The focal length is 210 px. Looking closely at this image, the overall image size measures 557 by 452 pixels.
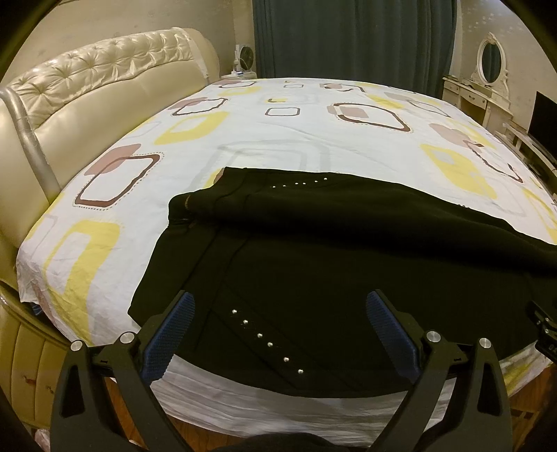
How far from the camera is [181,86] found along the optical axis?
931 mm

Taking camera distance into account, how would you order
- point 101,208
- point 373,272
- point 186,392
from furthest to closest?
1. point 101,208
2. point 373,272
3. point 186,392

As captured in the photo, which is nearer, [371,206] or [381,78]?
[371,206]

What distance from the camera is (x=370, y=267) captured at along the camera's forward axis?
0.659 feet

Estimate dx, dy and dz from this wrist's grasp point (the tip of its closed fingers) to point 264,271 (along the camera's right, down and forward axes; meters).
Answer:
(-0.015, 0.003, 0.075)

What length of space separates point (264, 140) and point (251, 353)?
0.418 metres

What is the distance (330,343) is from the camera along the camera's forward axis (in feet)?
0.512

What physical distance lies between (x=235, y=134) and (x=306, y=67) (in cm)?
252.7

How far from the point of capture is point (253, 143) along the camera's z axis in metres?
0.437

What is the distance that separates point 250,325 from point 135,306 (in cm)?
13.1

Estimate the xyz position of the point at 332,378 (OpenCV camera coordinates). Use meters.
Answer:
(0.041, 0.115, 0.136)

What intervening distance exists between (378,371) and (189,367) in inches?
6.40

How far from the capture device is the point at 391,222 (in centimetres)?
20.6

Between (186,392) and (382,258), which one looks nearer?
(186,392)

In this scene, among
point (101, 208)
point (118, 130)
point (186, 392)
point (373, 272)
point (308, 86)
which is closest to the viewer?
point (186, 392)

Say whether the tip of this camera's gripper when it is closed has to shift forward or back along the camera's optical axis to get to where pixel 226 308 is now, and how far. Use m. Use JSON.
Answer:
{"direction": "forward", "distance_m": 0.052}

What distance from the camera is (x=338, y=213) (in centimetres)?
21.7

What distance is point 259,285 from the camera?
0.645 ft

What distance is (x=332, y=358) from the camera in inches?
5.79

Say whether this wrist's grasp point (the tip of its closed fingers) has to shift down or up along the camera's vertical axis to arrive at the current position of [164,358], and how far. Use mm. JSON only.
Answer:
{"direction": "down", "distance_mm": 19}

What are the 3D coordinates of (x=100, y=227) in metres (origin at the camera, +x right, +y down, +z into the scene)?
(-0.322, -0.008, 0.283)

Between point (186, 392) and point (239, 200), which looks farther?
point (239, 200)

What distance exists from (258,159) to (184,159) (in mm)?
176

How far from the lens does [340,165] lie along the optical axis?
1.160 feet

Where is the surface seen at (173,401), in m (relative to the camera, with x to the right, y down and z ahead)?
(-0.094, 0.150, 0.126)

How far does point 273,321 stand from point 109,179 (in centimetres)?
52.3

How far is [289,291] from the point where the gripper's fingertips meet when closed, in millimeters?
64
